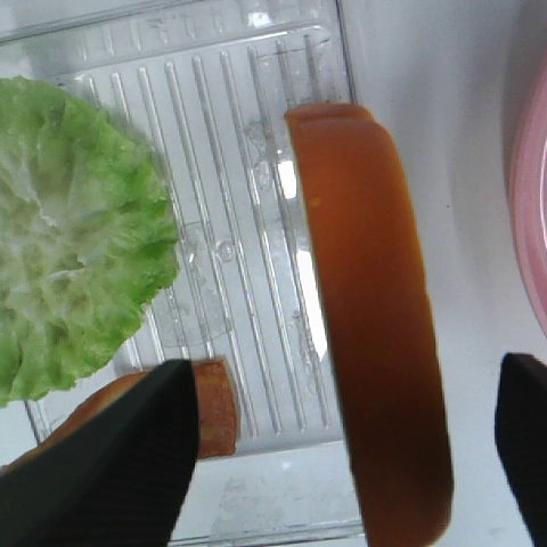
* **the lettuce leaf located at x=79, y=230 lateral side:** left
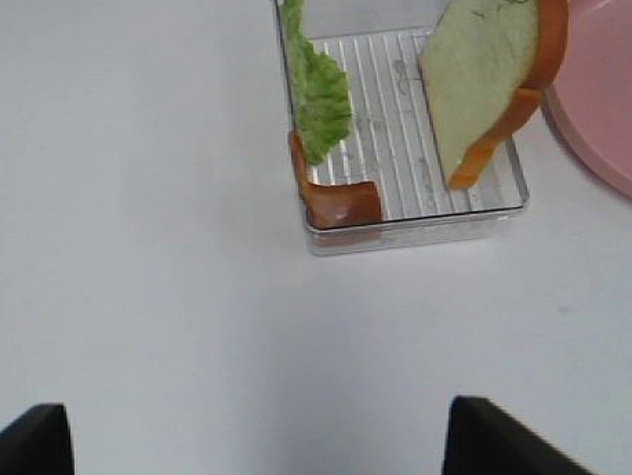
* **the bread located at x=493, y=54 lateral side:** right
